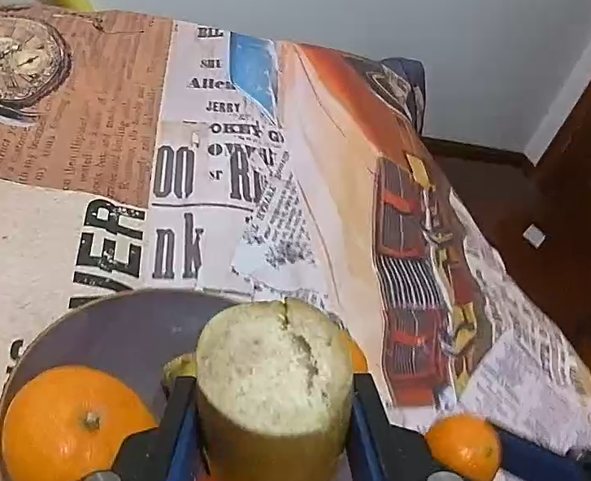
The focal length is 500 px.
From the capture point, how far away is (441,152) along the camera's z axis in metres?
1.934

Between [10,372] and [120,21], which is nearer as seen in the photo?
[10,372]

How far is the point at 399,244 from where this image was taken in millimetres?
407

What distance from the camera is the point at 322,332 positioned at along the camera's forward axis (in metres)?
0.107

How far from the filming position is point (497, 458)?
166mm

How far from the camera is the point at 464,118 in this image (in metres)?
1.850

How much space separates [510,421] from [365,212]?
20.0cm

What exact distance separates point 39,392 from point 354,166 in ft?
1.081

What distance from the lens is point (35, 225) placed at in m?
0.290

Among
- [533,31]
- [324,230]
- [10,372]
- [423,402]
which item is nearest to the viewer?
[10,372]

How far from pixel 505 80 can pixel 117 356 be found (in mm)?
1905

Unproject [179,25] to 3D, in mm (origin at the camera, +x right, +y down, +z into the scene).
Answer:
(-127, -240, 510)

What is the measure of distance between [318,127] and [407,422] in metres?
0.278

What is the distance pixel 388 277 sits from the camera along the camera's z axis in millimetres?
372

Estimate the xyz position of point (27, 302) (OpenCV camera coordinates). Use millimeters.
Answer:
(-152, 34, 254)

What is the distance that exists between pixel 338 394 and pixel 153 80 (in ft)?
1.343

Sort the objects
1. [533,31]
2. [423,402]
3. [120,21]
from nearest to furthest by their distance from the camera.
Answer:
1. [423,402]
2. [120,21]
3. [533,31]

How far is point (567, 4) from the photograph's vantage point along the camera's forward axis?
1573mm

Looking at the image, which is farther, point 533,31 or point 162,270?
point 533,31

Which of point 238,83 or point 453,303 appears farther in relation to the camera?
point 238,83

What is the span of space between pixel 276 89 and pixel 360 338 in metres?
0.267

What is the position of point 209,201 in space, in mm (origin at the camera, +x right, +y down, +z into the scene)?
(-63, -29, 361)

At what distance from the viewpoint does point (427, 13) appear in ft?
4.677
